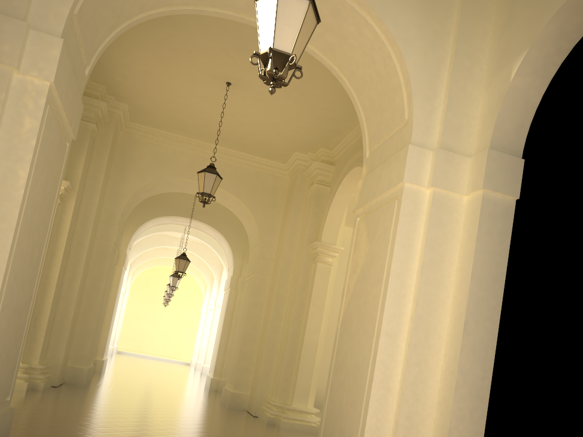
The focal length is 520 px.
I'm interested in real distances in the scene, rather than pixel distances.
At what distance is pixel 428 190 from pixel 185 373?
20918 millimetres

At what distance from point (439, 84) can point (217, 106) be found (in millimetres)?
6700

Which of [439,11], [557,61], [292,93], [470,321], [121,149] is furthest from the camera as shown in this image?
[121,149]

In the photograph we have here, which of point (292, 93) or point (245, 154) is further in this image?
point (245, 154)

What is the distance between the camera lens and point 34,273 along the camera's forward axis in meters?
5.64

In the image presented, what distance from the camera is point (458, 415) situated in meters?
4.97

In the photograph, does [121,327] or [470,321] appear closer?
[470,321]

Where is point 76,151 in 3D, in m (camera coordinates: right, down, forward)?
(-4.57, -1.40, 11.58)

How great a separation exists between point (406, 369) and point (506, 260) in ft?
5.07

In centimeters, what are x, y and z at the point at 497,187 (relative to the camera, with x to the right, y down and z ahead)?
(213, -32, 555)

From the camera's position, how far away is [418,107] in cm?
602

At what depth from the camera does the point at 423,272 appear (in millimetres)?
5520

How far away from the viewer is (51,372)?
36.5 feet

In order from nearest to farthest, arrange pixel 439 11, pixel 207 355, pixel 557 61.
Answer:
pixel 557 61 → pixel 439 11 → pixel 207 355

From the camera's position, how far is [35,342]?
10503 millimetres

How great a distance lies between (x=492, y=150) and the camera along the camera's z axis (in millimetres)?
5626

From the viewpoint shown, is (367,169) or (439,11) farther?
(367,169)

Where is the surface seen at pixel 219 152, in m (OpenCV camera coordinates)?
(-1.86, -1.67, 14.16)

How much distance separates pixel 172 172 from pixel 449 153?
9293mm

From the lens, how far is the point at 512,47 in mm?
5810

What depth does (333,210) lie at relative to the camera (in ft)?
39.7

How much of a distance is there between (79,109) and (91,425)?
4.48m

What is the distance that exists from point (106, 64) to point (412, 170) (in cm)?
765
